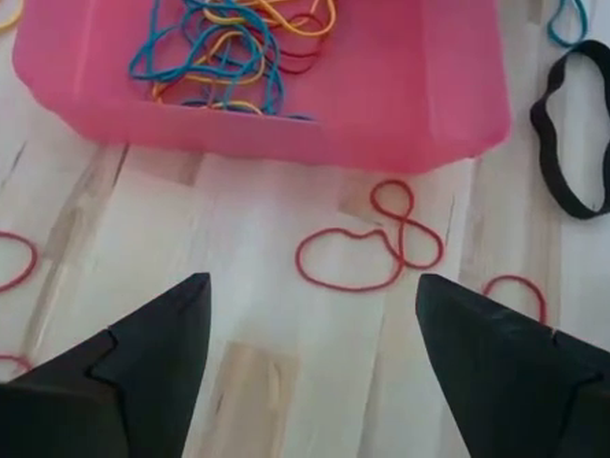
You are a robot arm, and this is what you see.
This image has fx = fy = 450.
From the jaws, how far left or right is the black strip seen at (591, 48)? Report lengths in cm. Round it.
Should be 24 centimeters to the right.
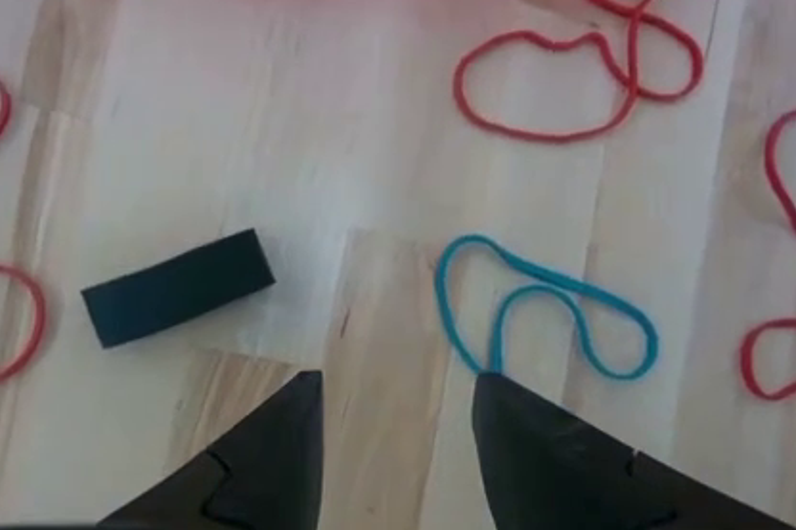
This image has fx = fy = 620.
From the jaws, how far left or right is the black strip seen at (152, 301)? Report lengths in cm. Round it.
Should be 7 centimeters to the left.
